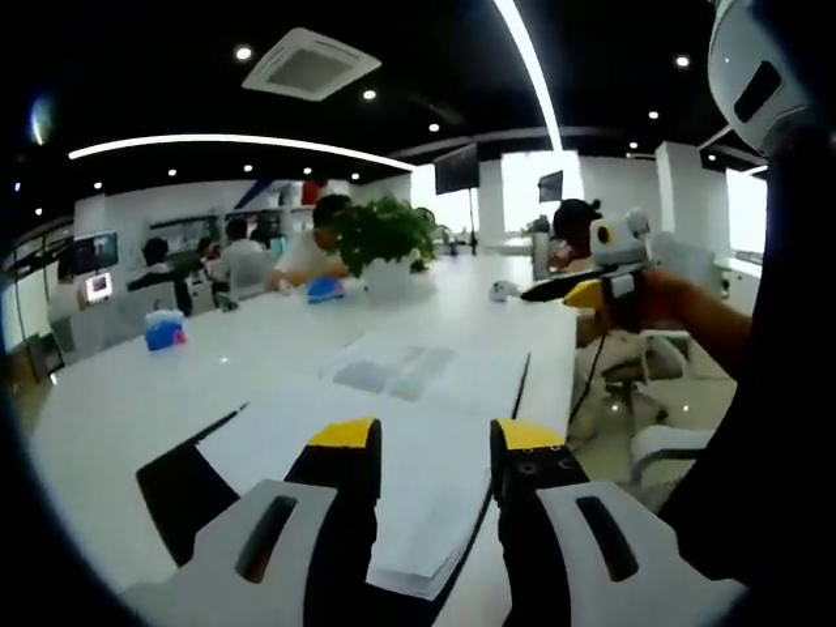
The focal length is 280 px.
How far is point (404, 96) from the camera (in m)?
3.066
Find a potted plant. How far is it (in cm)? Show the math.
Pixel: (382, 234)
Endpoints: (350, 271), (419, 213)
Size in the image = sqrt((419 - 350)^2 + (271 - 213)^2) = 90 px
Physical size: about 25.5 cm
Depth = focal length * physical size / size in the image = 280 * 25.5 / 90 = 79.3 cm
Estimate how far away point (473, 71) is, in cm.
245.7
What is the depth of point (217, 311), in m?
0.831
